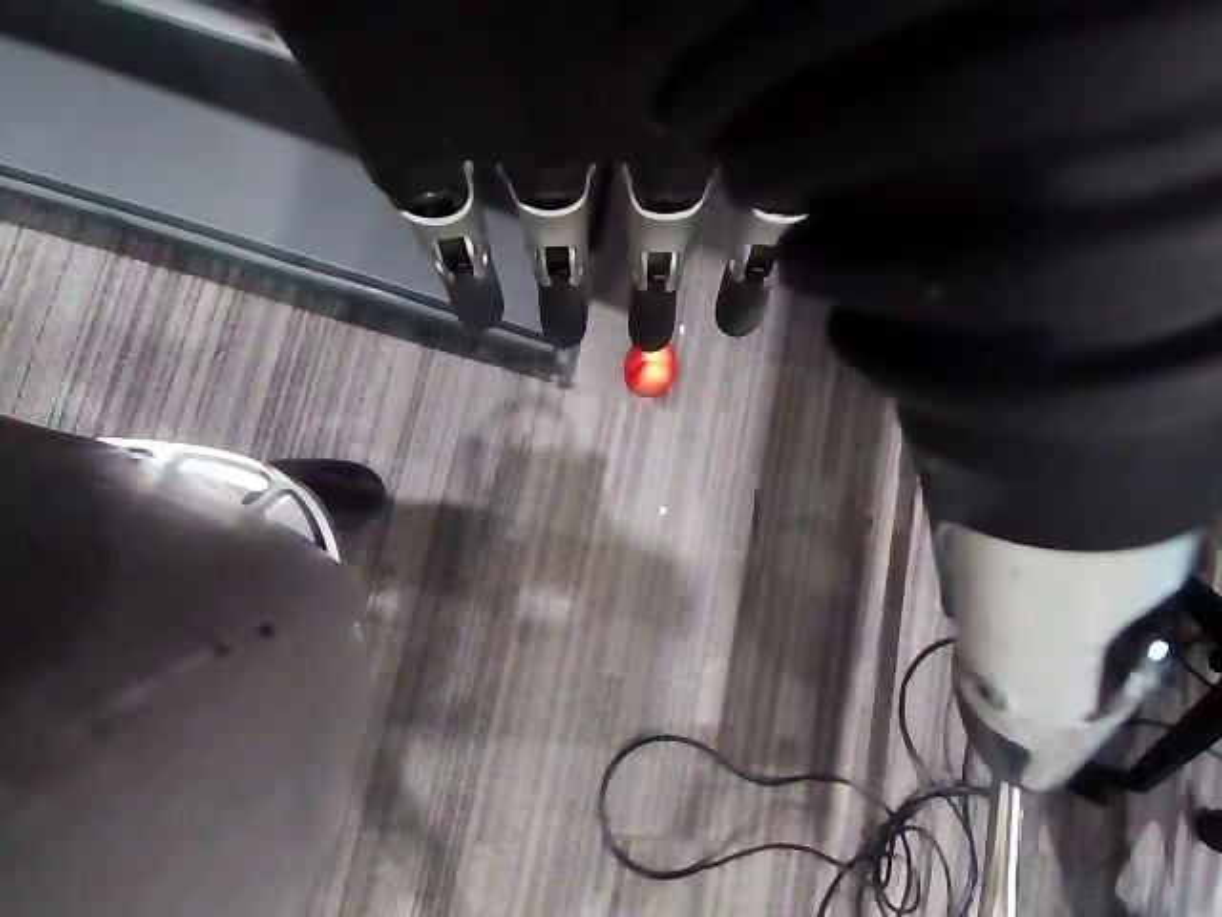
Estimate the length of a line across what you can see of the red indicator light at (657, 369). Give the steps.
Actual size ≈ 5.3 cm
Endpoints: (625, 369), (676, 369)
Apparent size = 676 − 625 = 51 px
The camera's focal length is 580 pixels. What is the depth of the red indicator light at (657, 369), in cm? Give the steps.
Depth = focal length × actual size ÷ apparent size = 580 × 5.3 ÷ 51 = 60.3 cm
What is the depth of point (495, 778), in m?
0.56
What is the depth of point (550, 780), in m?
0.58
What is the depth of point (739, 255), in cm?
13.5
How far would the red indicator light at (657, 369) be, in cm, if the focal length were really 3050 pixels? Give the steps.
Depth = focal length × actual size ÷ apparent size = 3050 × 5.3 ÷ 51 = 317.0 cm
